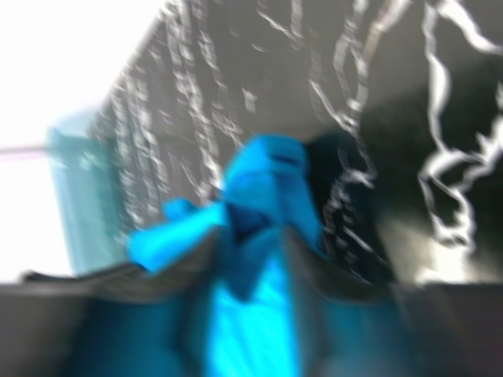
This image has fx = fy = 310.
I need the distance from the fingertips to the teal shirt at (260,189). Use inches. Approximately 1.1 in.
